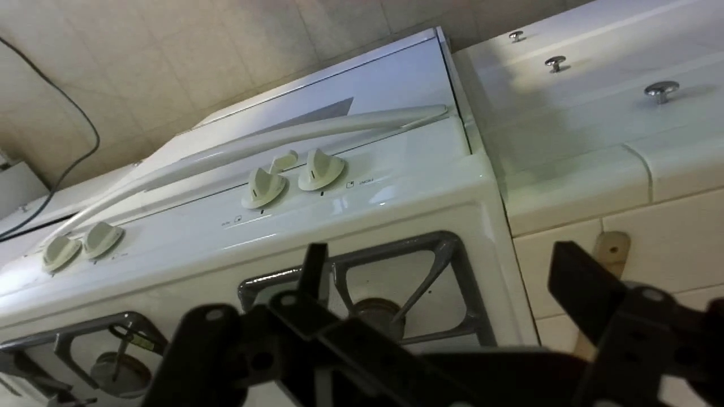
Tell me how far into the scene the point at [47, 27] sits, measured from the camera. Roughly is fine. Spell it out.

One thousand two hundred sixty-four millimetres

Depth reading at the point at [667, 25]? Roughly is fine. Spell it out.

Five hundred eighty-six millimetres

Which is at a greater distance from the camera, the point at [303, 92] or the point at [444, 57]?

The point at [303, 92]

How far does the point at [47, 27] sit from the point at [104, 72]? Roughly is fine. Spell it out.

One hundred eighty-eight millimetres

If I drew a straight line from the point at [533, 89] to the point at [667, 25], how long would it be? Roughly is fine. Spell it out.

Two hundred sixteen millimetres

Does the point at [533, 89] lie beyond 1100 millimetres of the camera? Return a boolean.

False

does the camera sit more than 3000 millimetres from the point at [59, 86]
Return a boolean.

False

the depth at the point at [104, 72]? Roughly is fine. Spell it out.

One thousand three hundred twenty-five millimetres

